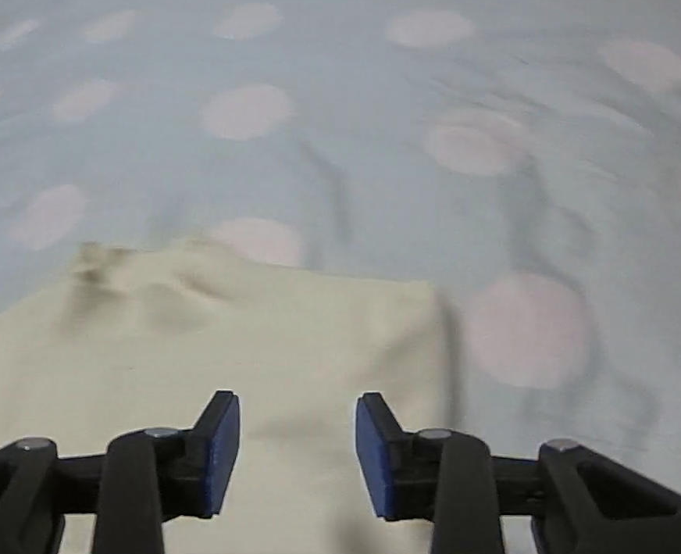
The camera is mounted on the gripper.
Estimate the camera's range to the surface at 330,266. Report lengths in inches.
14.2in

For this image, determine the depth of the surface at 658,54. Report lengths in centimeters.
43.1cm

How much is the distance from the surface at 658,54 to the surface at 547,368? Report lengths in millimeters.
321mm

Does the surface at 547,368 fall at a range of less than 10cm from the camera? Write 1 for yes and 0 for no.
0

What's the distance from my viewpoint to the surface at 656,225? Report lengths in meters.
0.340m

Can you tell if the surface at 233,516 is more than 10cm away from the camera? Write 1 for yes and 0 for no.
1

